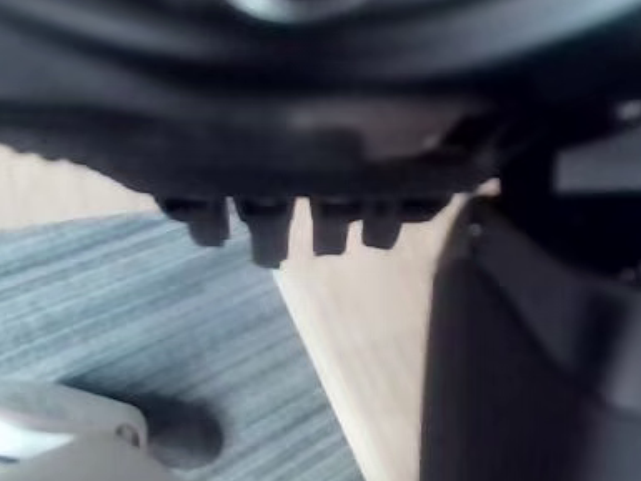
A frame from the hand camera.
> Find the distance between the surface at x=333, y=195 and the camera.
1: 0.154 meters
2: 0.033 meters
3: 0.333 meters
4: 0.071 meters
4
> Find the distance between the surface at x=223, y=420 and the camera.
1: 0.547 meters
2: 0.286 meters
1
> Find the distance between the surface at x=263, y=167 and the camera.
1: 0.022 meters
2: 0.062 meters
3: 0.037 meters
4: 0.104 meters
2
